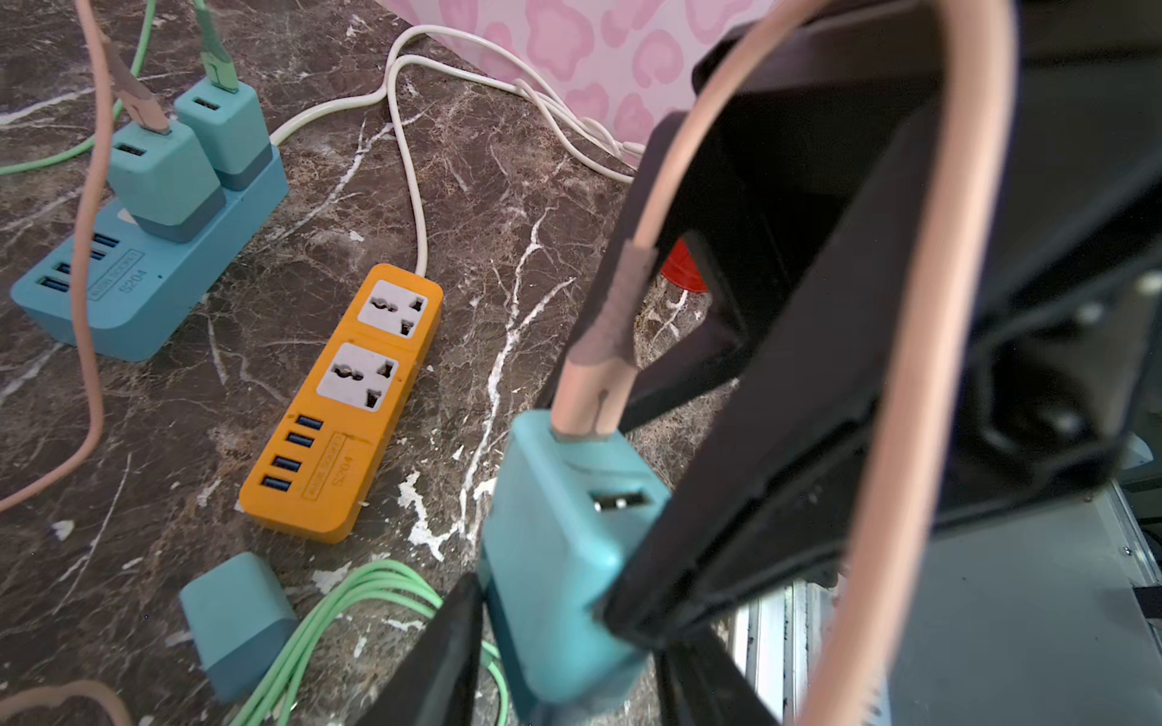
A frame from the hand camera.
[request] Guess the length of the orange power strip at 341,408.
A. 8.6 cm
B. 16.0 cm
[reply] B
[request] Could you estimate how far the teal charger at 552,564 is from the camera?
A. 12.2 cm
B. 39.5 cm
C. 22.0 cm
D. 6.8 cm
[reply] D
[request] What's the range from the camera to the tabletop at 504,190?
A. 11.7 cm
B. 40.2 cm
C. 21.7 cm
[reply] B
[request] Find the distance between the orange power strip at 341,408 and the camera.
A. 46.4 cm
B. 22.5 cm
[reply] B
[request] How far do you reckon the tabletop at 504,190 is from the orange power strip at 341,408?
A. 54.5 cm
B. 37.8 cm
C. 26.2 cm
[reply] C
